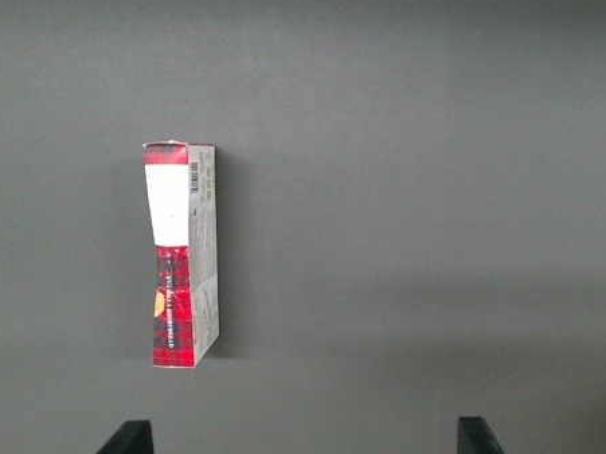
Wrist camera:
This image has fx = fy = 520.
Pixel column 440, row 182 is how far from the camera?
537 millimeters
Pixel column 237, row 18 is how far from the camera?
529 millimeters
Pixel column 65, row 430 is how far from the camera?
601 millimeters
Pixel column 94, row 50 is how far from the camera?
542 millimeters
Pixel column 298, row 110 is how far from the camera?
537 millimeters
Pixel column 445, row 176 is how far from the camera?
536 millimeters
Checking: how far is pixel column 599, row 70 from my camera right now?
510 millimeters
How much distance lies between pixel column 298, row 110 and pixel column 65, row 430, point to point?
446 millimeters
